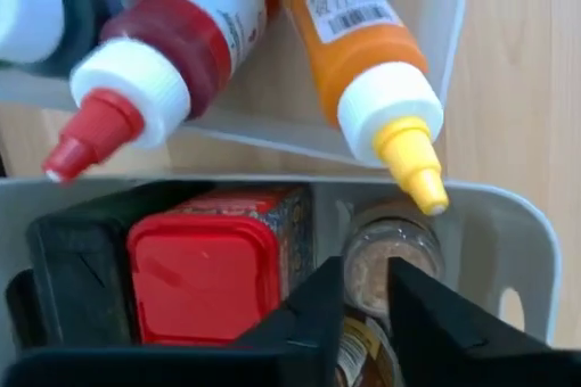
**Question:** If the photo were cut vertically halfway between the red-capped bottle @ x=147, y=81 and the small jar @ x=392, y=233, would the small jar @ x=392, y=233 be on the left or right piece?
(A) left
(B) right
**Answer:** B

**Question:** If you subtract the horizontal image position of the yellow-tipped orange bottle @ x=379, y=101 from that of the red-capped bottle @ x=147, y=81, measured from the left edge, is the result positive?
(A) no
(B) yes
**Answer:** A

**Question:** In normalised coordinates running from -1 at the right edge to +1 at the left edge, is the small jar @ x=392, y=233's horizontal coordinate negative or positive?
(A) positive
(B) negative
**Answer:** B

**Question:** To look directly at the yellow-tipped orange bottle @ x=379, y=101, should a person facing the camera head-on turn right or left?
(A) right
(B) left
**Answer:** B

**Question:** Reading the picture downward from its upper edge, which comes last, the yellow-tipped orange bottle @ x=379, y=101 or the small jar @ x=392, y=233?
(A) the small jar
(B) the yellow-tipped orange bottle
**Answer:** A

